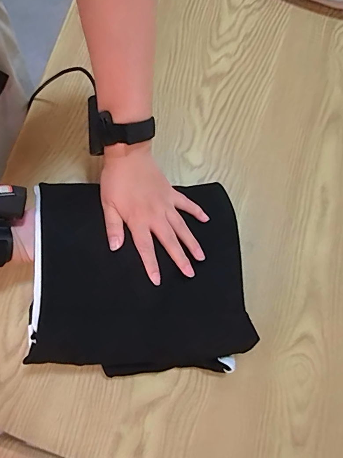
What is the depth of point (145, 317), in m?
0.384
